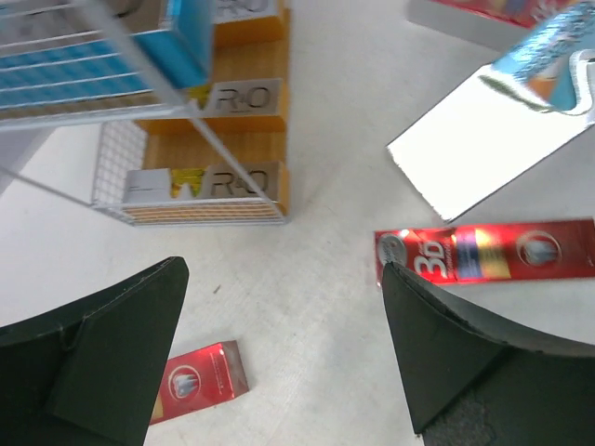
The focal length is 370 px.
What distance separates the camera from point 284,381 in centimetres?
37.8

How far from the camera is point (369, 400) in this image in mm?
358

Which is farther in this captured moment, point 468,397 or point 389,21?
point 389,21

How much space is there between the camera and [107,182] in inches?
18.94

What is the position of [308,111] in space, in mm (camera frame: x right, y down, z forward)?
(16, -143, 451)

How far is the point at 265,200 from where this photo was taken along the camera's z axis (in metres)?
0.344

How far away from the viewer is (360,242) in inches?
15.69

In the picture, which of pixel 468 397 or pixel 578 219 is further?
pixel 578 219

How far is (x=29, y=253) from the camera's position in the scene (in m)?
0.481

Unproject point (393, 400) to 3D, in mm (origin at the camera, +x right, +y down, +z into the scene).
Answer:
(96, 169, 353)

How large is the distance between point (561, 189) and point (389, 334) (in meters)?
0.231

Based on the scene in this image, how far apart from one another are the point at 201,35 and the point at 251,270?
10.96 inches

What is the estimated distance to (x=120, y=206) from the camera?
1.323 feet

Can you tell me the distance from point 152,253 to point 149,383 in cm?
35.5

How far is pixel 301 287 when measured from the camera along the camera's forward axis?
399mm

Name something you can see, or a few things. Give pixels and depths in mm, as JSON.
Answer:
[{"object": "smaller red carton", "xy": [200, 381], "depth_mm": 355}]

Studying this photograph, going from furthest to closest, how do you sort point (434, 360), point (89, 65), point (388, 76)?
point (388, 76), point (89, 65), point (434, 360)

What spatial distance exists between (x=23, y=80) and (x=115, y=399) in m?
0.178
